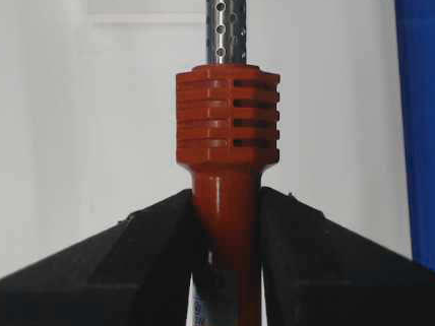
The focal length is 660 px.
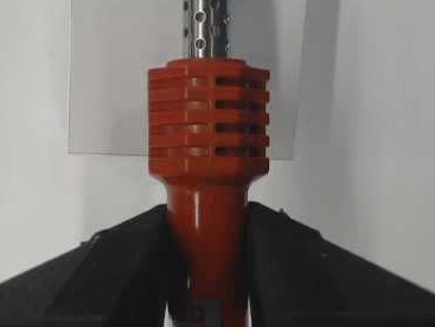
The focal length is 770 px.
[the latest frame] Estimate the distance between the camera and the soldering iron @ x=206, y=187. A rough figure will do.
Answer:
approximately 150 millimetres
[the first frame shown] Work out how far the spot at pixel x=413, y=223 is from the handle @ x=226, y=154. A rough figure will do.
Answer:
approximately 190 millimetres
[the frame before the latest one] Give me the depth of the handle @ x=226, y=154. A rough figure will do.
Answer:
approximately 146 millimetres
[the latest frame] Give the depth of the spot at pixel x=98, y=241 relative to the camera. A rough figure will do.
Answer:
approximately 122 millimetres
